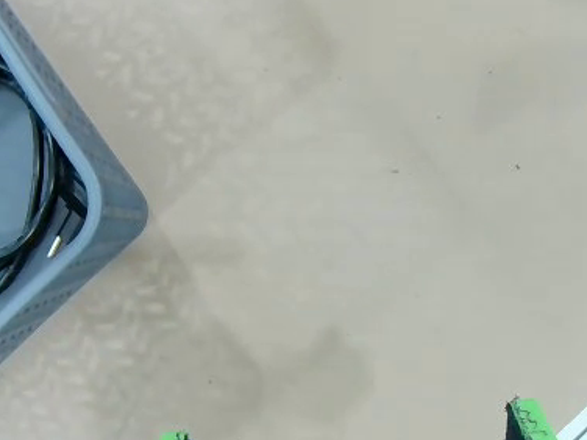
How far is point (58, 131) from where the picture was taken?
20.0cm

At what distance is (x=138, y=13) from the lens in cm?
32.8

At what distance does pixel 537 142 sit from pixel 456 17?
3.75 inches

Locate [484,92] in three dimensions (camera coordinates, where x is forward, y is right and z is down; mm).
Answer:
(333, 118, -81)

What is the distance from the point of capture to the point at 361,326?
0.330 meters

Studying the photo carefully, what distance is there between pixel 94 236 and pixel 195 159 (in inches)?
5.16

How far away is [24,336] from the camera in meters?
0.303

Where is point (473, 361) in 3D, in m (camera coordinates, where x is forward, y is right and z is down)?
(0.332, 0.112, 0.088)

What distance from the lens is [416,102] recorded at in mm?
332

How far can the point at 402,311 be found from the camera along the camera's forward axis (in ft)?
1.085

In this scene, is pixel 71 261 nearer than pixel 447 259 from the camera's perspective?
Yes

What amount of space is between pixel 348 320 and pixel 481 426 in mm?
114

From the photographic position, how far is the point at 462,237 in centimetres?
33.2

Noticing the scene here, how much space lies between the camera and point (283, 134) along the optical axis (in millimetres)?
330

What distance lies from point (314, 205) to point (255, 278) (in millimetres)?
55

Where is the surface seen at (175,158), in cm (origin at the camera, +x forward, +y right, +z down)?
(32.8, -7.0, -3.7)

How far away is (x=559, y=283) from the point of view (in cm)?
33.4

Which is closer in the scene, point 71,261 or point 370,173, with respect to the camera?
point 71,261

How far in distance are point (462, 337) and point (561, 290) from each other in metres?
0.074

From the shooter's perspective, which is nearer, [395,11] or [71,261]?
[71,261]

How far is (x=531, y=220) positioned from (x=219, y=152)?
197 mm
